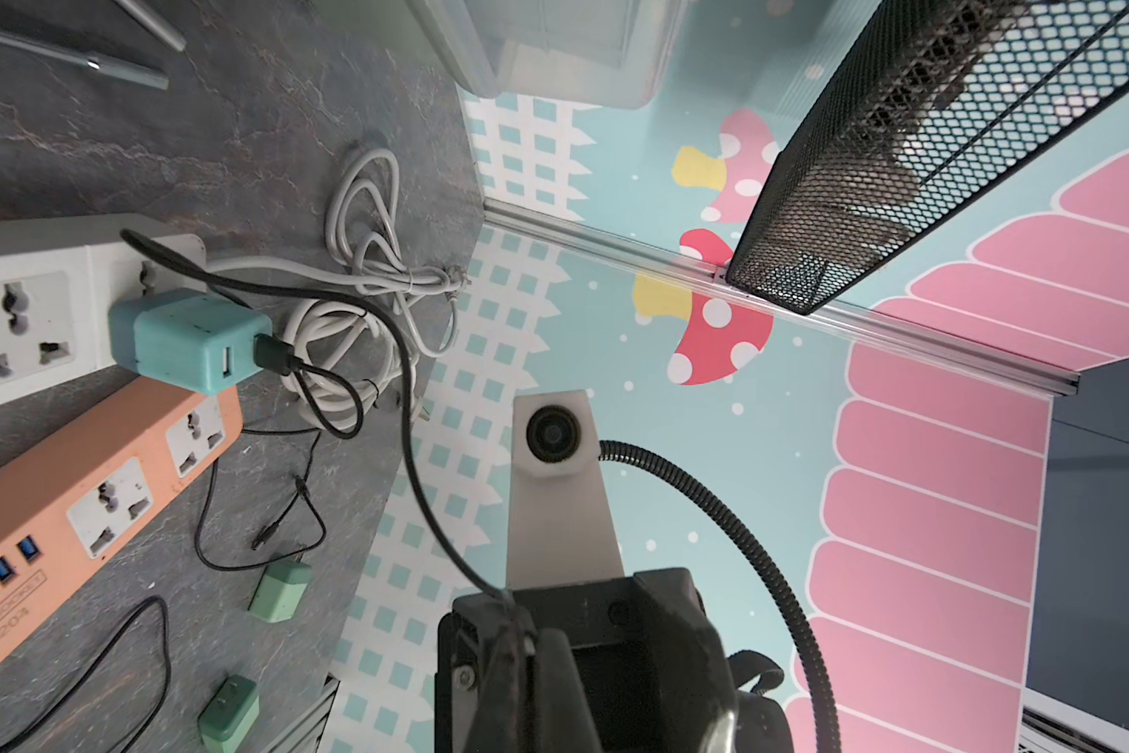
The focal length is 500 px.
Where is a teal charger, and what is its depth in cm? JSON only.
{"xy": [181, 336], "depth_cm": 19.5}
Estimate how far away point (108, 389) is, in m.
0.241
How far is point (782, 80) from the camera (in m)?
0.471
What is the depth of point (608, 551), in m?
0.195
